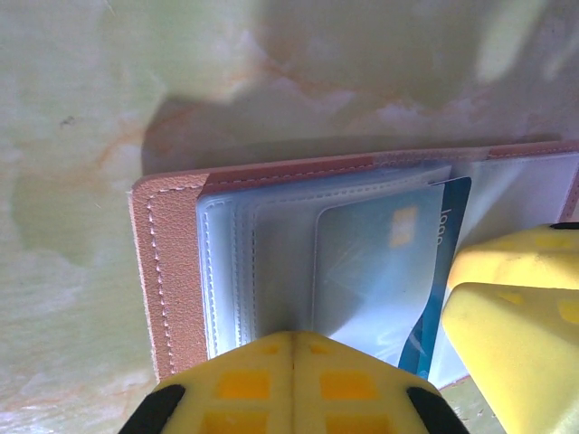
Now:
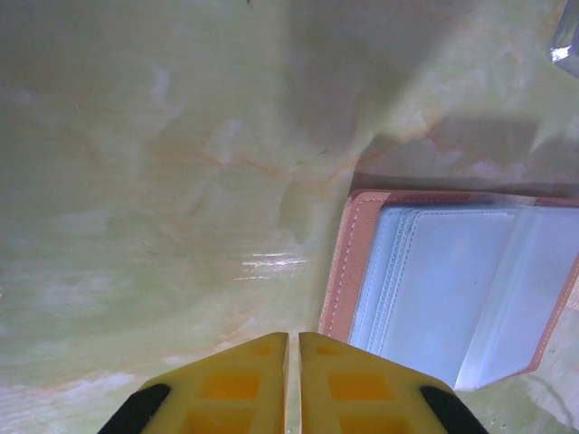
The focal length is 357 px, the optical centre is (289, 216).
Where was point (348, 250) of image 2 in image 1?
[159, 268]
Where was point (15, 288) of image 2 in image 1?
out of view
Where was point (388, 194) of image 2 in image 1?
[205, 177]
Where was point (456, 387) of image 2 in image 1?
hidden
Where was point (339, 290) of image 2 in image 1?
[166, 323]
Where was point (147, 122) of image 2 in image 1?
out of view
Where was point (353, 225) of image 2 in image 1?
[152, 231]
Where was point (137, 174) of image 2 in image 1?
out of view
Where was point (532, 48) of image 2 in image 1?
out of view
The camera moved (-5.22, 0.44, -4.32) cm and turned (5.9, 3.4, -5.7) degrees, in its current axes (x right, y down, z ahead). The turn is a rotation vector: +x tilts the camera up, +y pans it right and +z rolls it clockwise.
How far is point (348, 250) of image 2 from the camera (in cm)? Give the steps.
Same point in image 1: (159, 268)
Lens distortion: small
Without the rotation = (159, 268) rotated by (-5.9, -3.4, 5.7) degrees = (125, 293)
Parallax in x = 125 - 348 = -223 px
Pixels from centre = 125 - 289 = -164 px
Depth = (focal length × move right - pixels from centre × move ahead) / parallax = (357 × (-5.22) - (-164) × (-4.32)) / (-223) = (-1863.54 - 708.48) / (-223) = -2572.02 / (-223) = 11.5 cm
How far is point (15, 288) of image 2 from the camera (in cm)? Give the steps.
Same point in image 1: out of view, so can't triangulate
Depth by eye ≈ 8.1 cm
